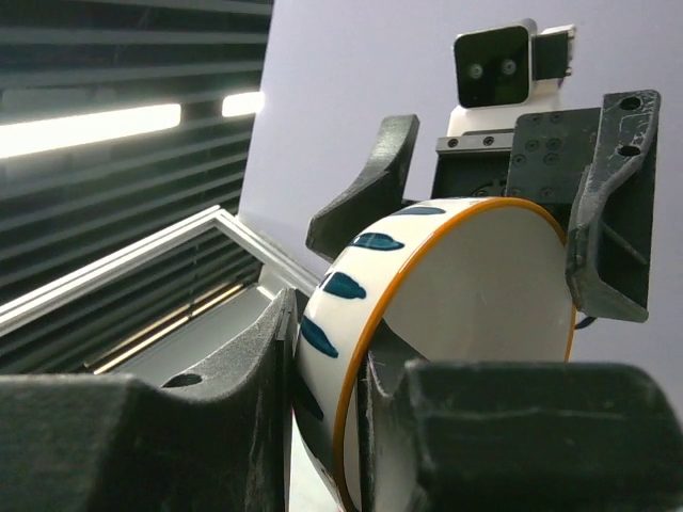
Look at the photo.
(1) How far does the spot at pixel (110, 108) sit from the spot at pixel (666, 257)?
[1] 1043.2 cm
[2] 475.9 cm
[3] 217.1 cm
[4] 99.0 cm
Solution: 3
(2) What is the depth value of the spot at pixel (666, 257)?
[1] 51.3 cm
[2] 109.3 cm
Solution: 1
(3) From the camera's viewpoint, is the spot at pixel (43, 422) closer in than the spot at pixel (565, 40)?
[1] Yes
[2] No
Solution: 1
